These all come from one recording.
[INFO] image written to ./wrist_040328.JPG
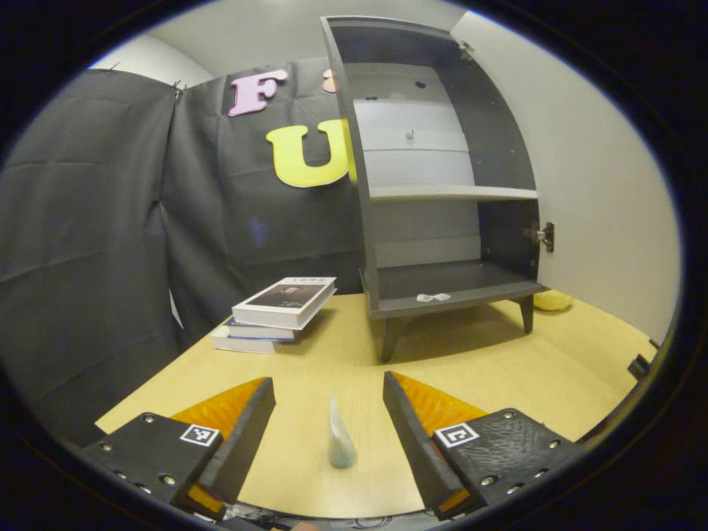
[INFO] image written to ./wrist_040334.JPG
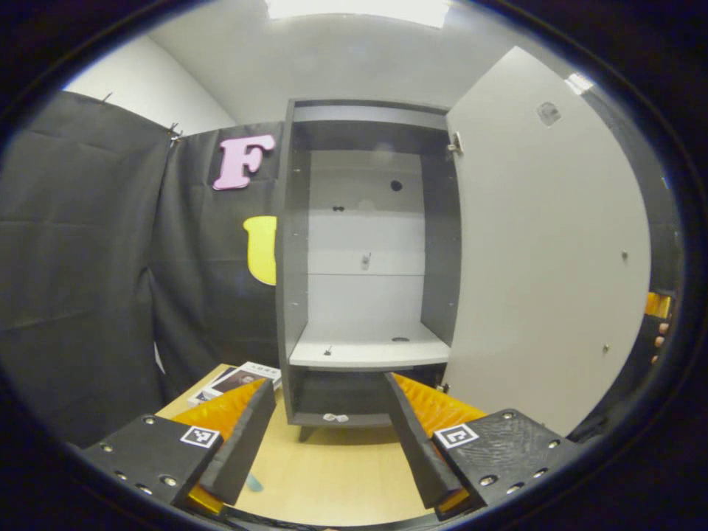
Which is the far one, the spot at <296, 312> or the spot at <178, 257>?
The spot at <178, 257>.
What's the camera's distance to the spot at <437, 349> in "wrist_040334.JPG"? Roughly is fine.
489 mm.
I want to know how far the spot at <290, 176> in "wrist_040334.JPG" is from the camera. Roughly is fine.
435 mm.
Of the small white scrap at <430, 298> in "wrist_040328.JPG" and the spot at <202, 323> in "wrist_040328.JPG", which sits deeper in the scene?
The spot at <202, 323> in "wrist_040328.JPG".
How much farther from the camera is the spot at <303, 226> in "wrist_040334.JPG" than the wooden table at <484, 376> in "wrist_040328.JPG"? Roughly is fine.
289 mm.
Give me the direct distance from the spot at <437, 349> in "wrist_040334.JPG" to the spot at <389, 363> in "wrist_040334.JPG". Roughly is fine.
133 mm.
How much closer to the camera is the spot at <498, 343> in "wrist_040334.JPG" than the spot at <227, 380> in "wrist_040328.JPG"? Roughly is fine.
60 mm.
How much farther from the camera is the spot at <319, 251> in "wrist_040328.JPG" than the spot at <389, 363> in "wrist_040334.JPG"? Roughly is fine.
384 mm.
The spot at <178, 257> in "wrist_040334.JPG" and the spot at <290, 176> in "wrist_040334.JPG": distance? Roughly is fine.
771 mm.
